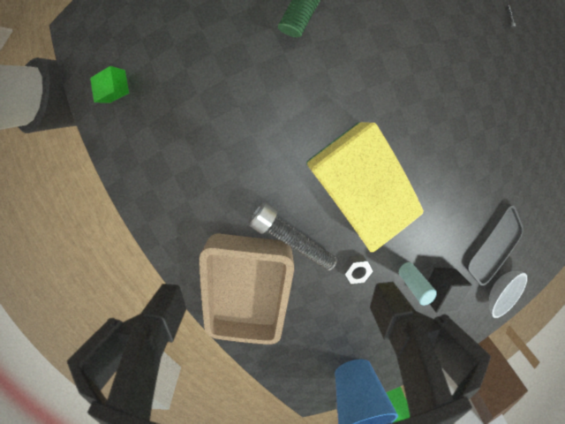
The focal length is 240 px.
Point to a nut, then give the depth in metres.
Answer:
[358, 274], 0.242 metres

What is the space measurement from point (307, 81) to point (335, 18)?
0.220 feet

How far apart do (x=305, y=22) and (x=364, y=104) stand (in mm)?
86

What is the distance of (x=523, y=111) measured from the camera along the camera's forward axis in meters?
0.182

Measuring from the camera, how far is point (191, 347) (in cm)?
152.9

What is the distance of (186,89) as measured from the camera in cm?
17.6

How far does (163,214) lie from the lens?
215mm

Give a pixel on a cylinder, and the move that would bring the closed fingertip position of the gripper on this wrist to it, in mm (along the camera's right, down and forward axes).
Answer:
[417,283], offset (140, 30, 101)

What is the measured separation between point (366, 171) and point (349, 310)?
0.178m

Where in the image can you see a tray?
[245, 287]

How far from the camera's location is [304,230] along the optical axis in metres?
0.227

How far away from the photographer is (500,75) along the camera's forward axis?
6.61 inches

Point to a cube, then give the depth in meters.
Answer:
[109,85], 0.146 meters

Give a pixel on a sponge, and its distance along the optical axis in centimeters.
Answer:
(367,184), 17.7 centimeters

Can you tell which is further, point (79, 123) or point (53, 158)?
point (53, 158)

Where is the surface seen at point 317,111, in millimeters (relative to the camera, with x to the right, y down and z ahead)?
(29, -84, 188)

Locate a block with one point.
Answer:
(448, 289)

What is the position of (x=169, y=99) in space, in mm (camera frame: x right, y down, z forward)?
(-98, -98, 178)

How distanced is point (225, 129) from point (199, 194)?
6.3cm

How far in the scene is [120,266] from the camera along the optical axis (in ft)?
4.121

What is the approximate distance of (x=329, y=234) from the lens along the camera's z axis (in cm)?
22.9

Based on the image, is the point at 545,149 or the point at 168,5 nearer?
the point at 168,5

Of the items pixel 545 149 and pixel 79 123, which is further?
pixel 545 149
